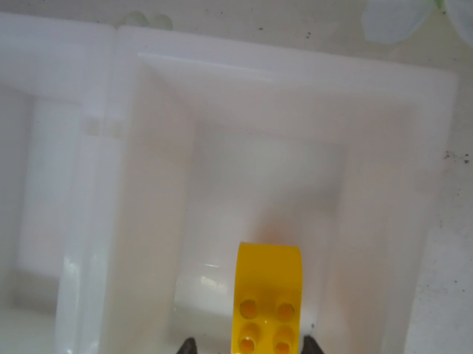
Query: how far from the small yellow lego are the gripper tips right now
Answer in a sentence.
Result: The fingertips are 2.5cm from the small yellow lego.
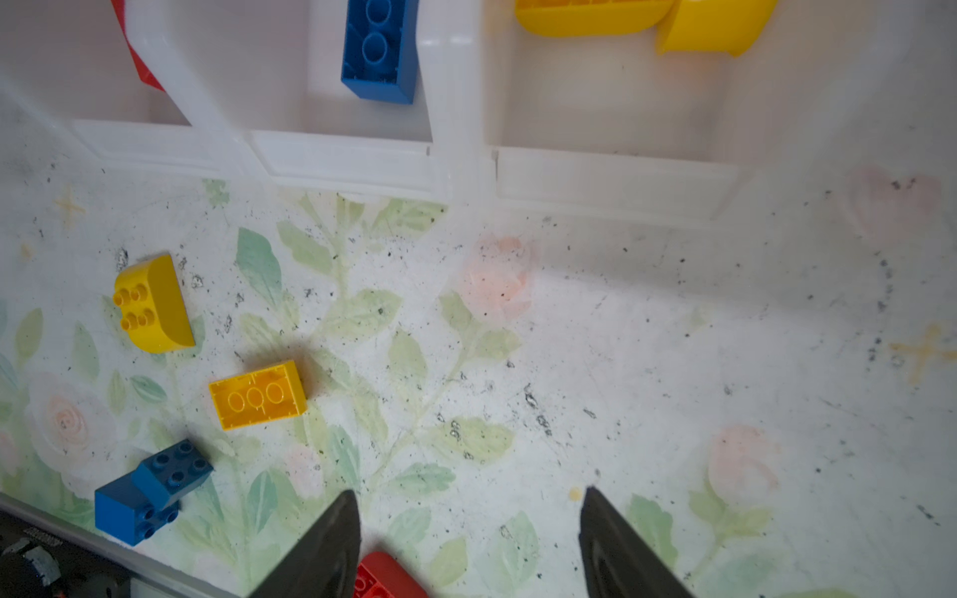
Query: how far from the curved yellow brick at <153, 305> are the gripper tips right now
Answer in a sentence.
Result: The fingertips are 25.7cm from the curved yellow brick at <153, 305>.
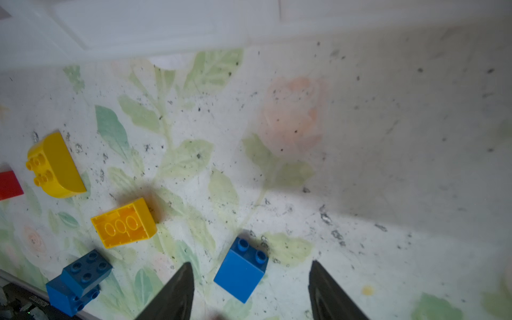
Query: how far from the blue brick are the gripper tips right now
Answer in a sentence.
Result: The fingertips are 5.4cm from the blue brick.
